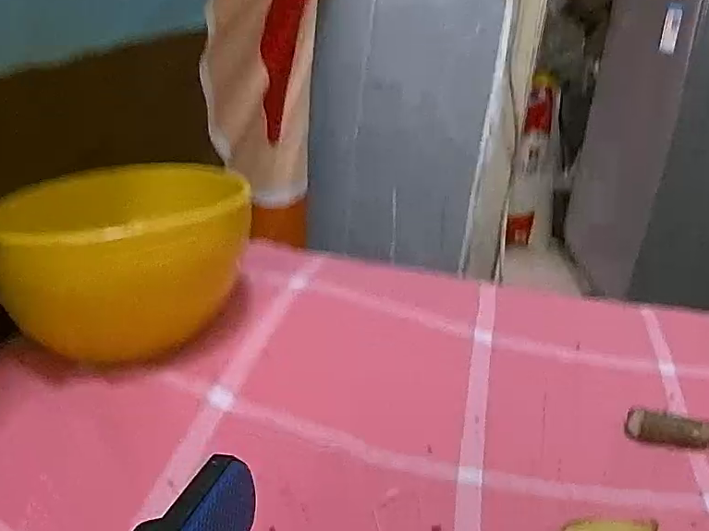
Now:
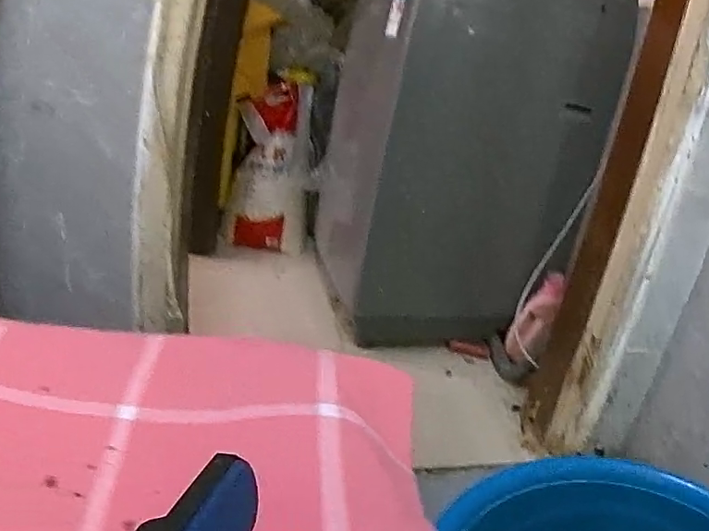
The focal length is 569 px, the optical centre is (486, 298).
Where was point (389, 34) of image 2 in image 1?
[664, 49]
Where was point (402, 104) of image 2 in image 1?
[682, 117]
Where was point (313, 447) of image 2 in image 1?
out of view
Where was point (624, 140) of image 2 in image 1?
out of view
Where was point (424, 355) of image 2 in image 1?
hidden
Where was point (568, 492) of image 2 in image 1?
out of view
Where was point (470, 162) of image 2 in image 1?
out of view
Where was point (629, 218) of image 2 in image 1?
out of view
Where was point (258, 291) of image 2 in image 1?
[512, 283]
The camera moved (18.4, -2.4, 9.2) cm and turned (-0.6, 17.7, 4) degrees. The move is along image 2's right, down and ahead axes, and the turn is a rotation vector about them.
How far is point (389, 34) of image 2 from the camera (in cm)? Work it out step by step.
Same point in image 1: (664, 49)
Lens distortion: too large to triangulate
Estimated depth ≈ 101.8 cm
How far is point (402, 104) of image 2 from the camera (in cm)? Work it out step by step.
Same point in image 1: (682, 117)
Lens distortion: too large to triangulate
Estimated depth ≈ 99.9 cm
